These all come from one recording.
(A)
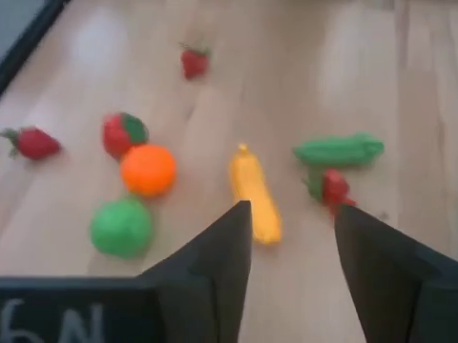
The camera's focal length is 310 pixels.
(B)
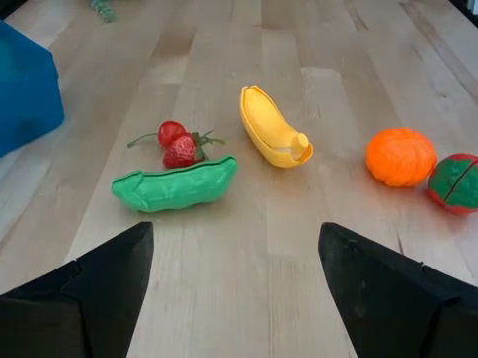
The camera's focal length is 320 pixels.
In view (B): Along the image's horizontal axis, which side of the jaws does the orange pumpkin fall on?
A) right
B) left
A
